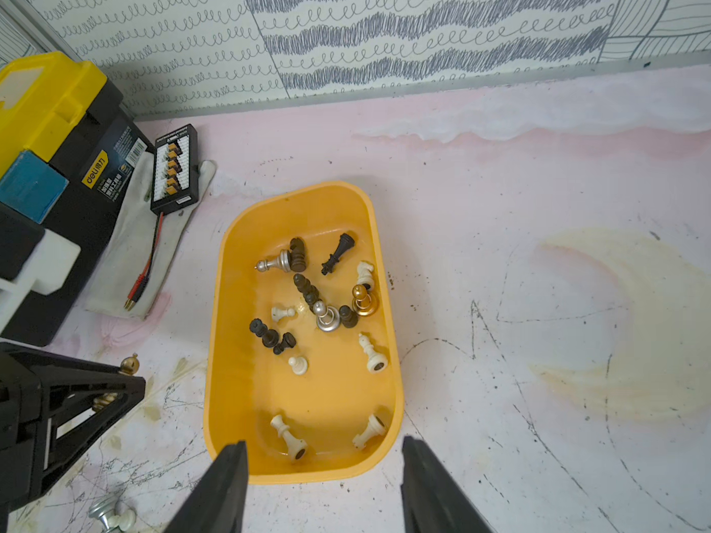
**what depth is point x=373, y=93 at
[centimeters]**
50.4 cm

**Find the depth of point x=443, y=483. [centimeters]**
7.8 cm

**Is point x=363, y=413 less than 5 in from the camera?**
no

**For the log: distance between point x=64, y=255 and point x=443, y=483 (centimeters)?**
21.5 cm

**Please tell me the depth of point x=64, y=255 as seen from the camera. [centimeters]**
17.7 cm

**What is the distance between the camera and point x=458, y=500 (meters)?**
0.073 m

